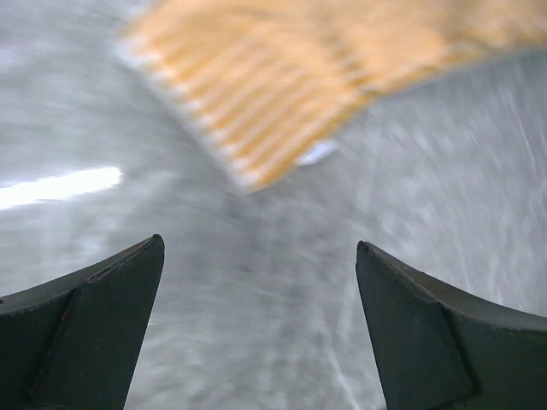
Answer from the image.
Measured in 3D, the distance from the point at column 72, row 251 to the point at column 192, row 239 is 0.10 m.
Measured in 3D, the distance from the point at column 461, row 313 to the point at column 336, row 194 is 0.29 m.
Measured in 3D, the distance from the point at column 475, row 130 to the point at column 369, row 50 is 0.19 m.
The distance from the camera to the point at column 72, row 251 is 0.27 m.
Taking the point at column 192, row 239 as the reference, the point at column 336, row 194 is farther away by 0.05 m.
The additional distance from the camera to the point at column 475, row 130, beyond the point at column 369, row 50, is 0.08 m.
